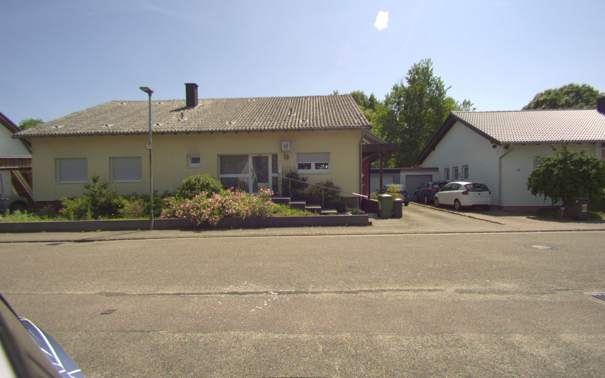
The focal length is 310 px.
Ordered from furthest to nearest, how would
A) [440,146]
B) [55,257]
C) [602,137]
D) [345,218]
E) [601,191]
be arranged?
[440,146], [602,137], [601,191], [345,218], [55,257]

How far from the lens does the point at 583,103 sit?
5345cm

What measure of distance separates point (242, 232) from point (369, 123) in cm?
768

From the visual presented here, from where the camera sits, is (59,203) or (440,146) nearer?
(59,203)

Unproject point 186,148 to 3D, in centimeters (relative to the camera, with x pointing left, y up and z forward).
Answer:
(540, 187, 1525)

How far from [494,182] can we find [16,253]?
20.7 m

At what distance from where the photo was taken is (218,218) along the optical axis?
10.9 m

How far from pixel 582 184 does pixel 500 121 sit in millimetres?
7361

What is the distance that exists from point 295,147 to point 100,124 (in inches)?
406

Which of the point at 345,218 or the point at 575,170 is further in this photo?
the point at 575,170

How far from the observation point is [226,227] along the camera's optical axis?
11.2m

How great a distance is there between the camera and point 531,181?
48.2 feet

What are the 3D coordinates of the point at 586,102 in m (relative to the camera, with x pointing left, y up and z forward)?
(-50.26, 14.37, 54.66)

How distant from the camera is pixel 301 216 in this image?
11388mm

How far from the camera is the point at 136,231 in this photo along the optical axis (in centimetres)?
1045

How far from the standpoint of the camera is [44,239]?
30.9 feet

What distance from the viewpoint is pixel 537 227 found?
10.5 meters

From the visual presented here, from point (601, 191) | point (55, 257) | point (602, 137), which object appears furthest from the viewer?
point (602, 137)

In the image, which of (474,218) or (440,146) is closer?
(474,218)

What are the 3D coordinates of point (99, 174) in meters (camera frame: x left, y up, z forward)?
(9.77, 0.67, 15.49)

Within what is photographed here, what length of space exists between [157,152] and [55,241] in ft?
22.3

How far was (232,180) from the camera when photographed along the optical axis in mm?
15617

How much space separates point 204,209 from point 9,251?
4896 mm
